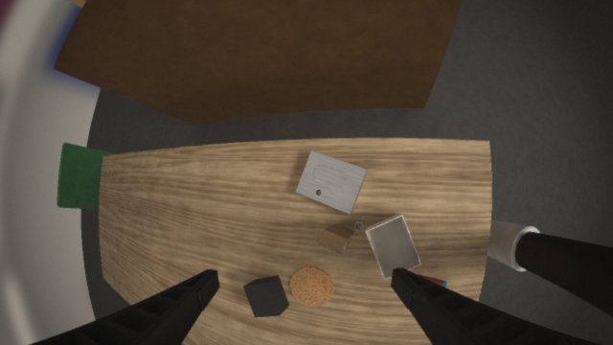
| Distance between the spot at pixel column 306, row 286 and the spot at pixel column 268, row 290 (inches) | 3.0 |
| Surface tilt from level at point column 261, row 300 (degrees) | 0 |
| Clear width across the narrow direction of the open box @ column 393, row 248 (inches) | 2.5 |
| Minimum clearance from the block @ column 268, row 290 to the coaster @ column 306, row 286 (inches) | 0.7 |
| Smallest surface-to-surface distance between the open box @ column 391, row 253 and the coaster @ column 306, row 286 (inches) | 4.0 |
